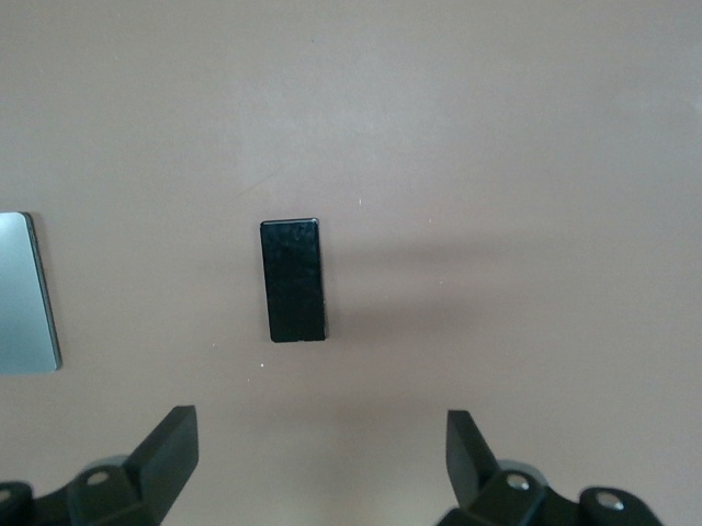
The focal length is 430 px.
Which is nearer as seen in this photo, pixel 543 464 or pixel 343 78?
pixel 343 78

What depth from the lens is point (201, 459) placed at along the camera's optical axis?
59.1 cm

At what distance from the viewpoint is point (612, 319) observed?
1.807 feet

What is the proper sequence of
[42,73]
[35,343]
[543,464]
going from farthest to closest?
[543,464]
[35,343]
[42,73]

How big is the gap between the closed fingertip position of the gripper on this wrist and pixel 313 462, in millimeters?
483

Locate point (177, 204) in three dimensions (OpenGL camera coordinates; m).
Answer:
(-0.218, 0.074, -0.521)

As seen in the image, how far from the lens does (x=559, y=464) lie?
23.31 inches

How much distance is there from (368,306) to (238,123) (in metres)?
0.28

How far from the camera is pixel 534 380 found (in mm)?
568

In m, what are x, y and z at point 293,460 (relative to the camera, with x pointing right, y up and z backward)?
(-0.084, -0.275, -0.591)

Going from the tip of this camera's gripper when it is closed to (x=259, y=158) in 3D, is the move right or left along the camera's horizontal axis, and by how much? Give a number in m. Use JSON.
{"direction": "left", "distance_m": 0.103}

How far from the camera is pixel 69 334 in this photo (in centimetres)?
55.2

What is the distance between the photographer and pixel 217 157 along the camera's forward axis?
20.10 inches

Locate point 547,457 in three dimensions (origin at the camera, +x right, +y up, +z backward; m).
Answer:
(0.272, -0.271, -0.590)

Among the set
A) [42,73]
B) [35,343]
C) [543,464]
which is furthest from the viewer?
[543,464]

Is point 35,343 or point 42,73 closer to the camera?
point 42,73

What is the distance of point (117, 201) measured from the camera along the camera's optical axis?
51.9 cm

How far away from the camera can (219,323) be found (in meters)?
0.55

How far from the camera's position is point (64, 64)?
489mm

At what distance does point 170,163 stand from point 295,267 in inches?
7.74

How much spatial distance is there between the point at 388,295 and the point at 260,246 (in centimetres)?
17.4

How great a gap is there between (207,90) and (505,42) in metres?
0.35

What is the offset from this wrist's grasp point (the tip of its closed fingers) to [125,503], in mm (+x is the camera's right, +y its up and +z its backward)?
(-44, 2, 62)

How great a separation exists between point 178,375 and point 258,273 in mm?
180

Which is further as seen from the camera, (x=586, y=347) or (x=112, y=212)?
(x=586, y=347)

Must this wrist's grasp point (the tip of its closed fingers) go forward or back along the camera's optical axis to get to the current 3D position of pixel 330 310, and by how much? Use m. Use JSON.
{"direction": "forward", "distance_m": 0.386}

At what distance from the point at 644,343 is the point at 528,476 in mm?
567
